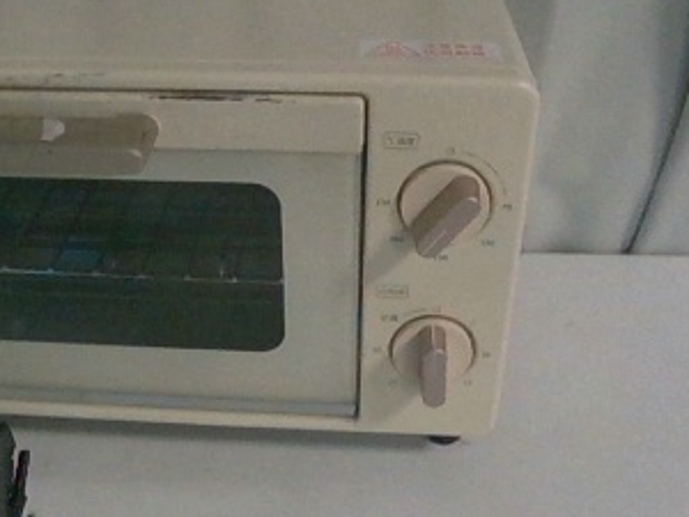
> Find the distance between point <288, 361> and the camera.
41.8 cm
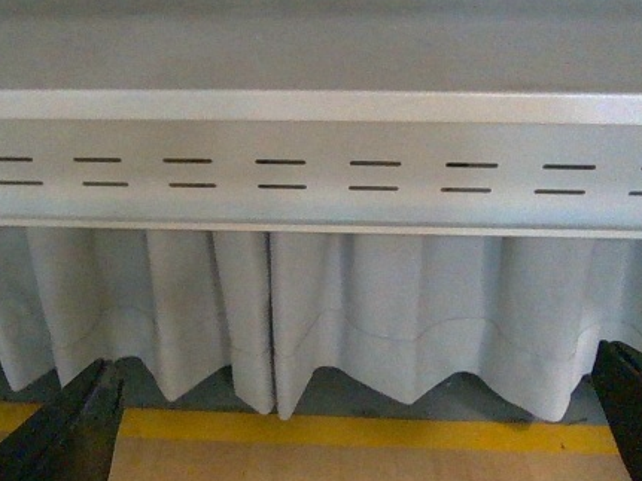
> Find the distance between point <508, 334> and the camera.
75.4 cm
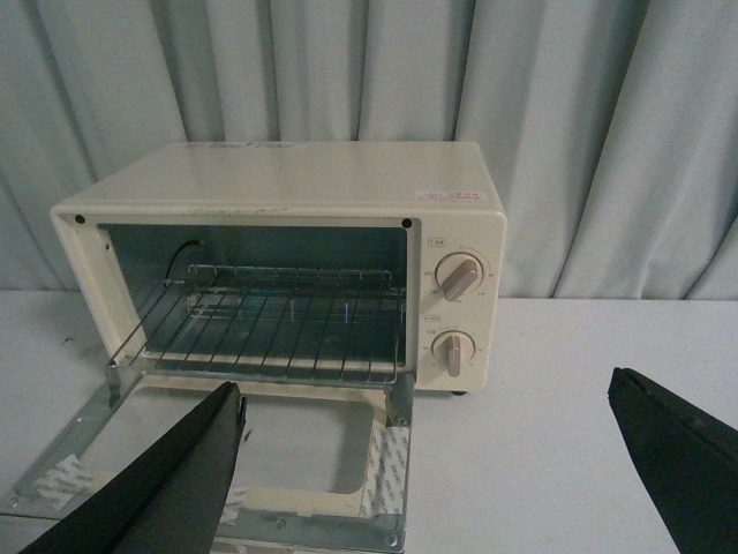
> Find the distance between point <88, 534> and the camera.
6.1 cm
